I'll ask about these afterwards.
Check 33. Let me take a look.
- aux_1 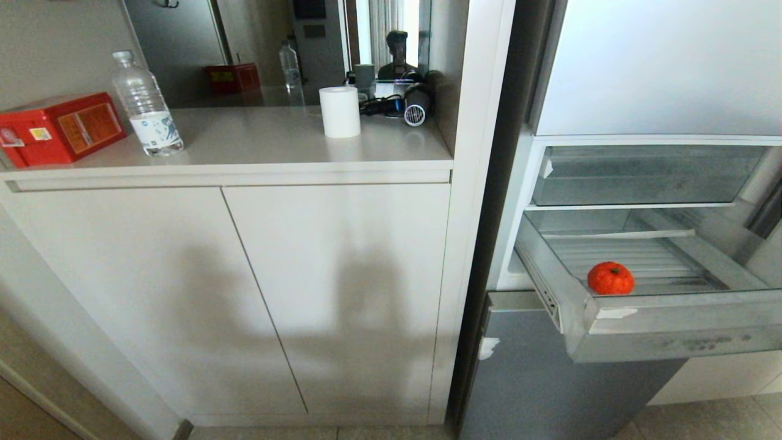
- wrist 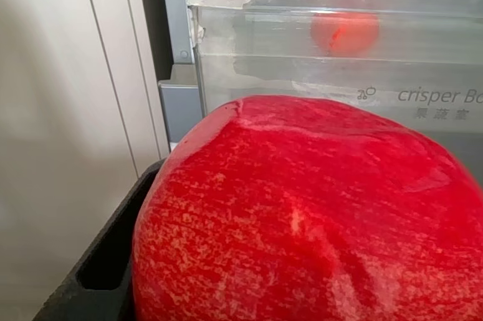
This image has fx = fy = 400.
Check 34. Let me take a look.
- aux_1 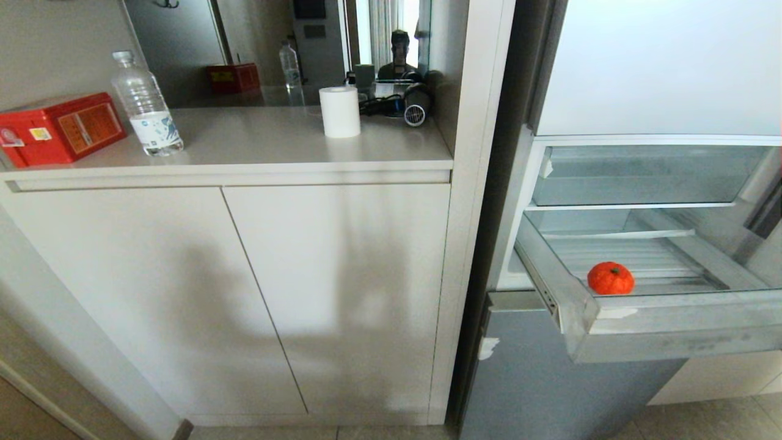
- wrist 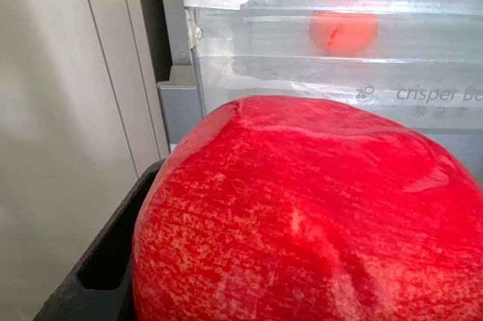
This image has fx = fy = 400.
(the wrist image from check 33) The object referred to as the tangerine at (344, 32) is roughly 55 millimetres long.
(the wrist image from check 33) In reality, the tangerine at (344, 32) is 35 millimetres wide.
